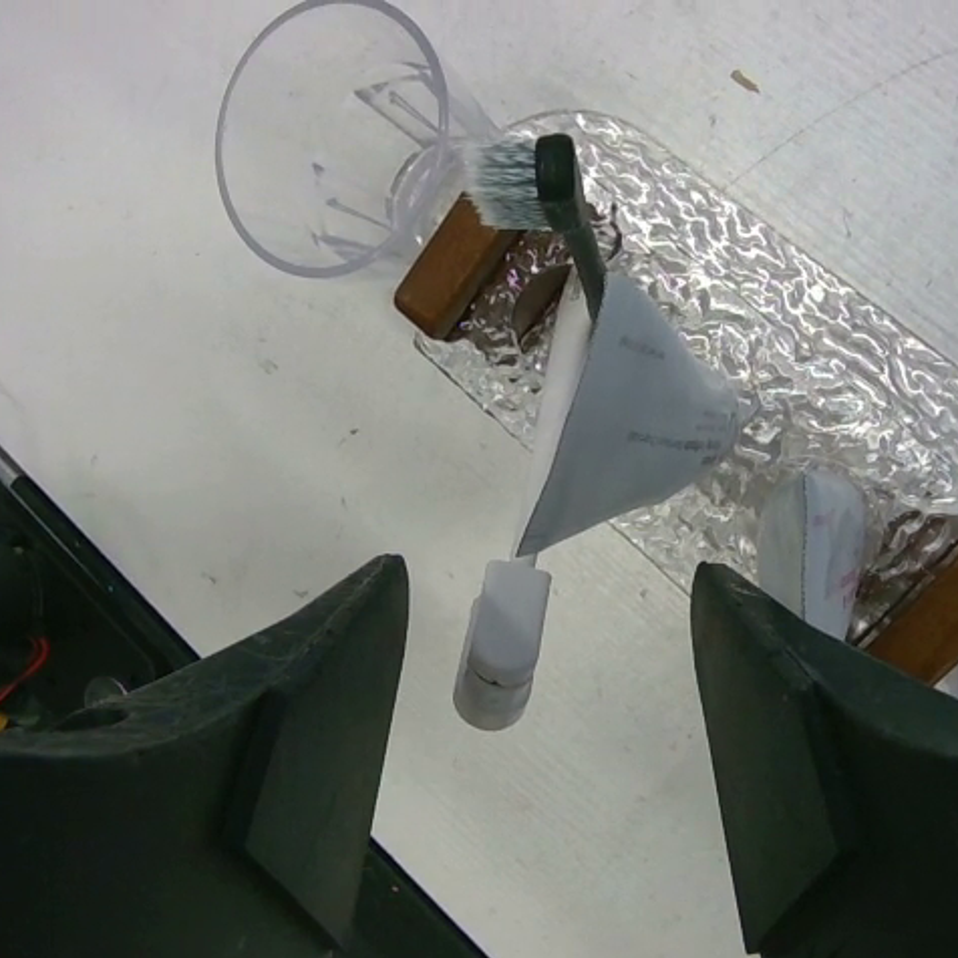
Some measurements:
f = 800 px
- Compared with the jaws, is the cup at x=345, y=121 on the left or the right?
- left
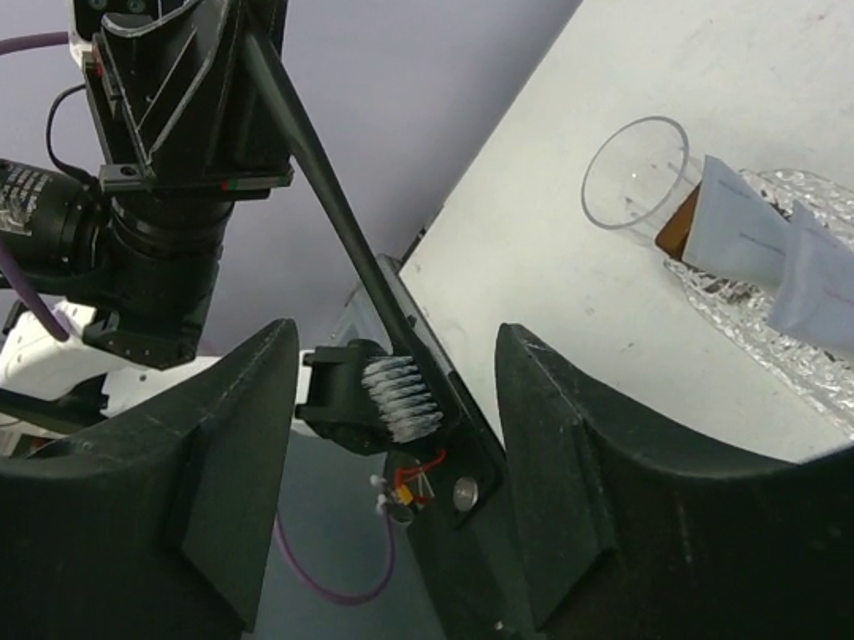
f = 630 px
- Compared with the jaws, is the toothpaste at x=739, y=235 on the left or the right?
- right
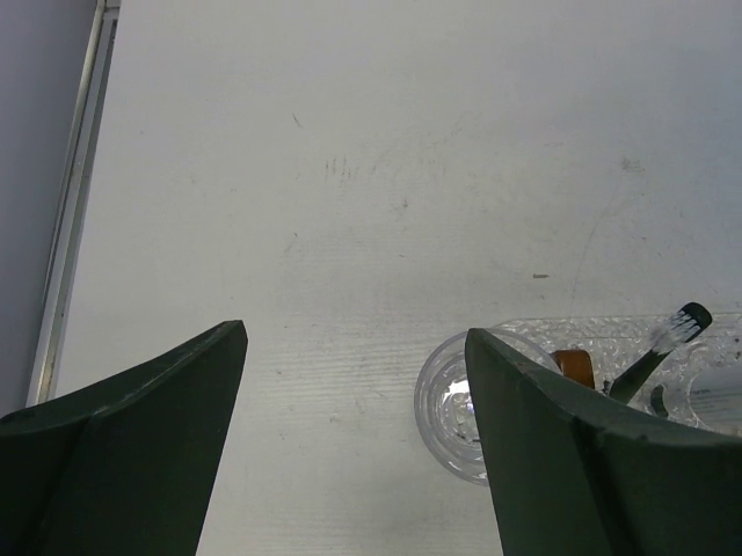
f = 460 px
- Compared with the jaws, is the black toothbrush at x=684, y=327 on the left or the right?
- right
